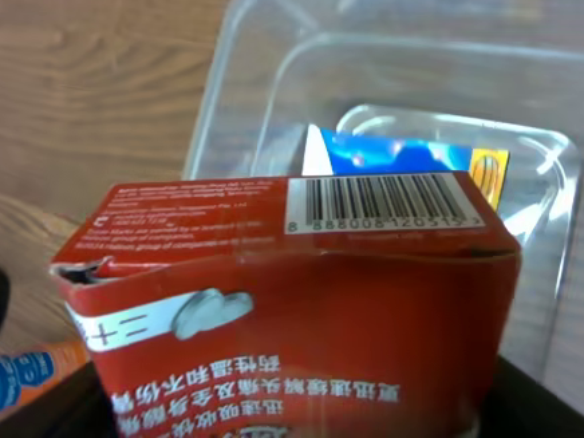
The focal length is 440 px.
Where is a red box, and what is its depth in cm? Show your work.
Position in the image: (289, 303)
Opposite edges: (67, 304), (509, 304)
Apparent span = 509 - 67 = 442 px
True span ~ 6.3 cm
Distance = focal length * true span / apparent span = 440 * 6.3 / 442 = 6.3 cm
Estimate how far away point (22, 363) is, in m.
0.221
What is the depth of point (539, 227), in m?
0.185
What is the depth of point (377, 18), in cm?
13.3
